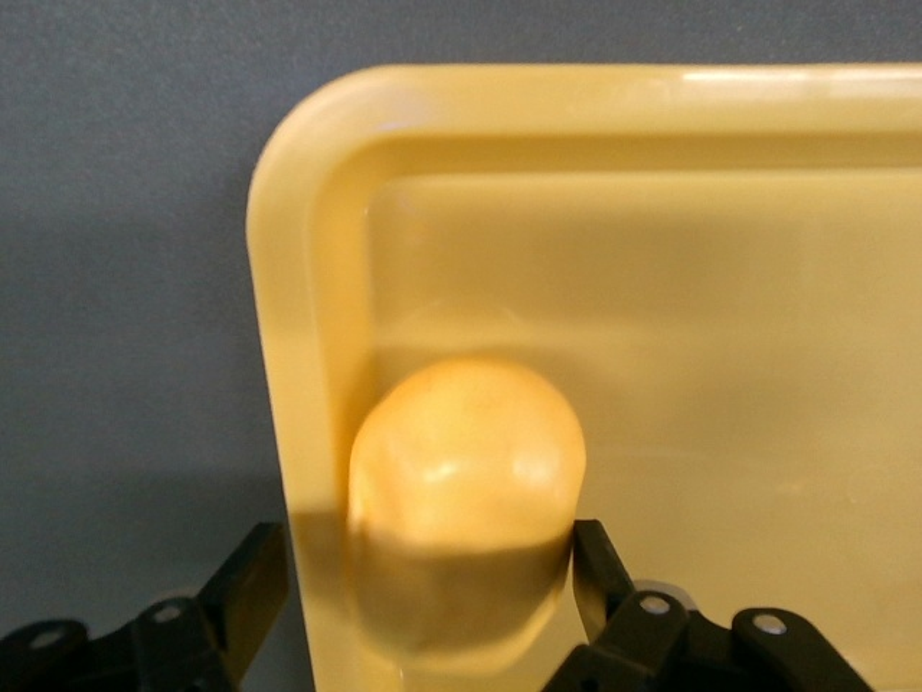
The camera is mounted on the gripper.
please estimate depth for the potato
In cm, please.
The potato appears at a camera distance of 12.6cm.

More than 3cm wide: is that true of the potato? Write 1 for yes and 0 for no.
1

